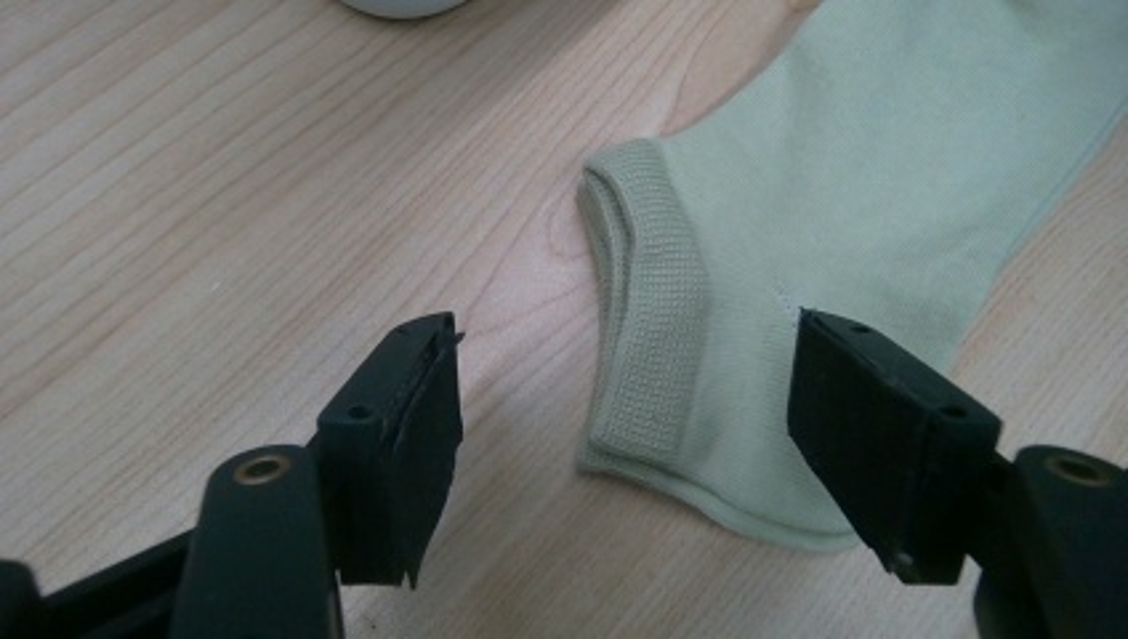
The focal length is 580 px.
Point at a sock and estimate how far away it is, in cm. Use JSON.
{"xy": [847, 198], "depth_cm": 14.0}
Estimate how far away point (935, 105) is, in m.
0.153
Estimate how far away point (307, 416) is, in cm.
12.5
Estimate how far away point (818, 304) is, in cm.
13.3
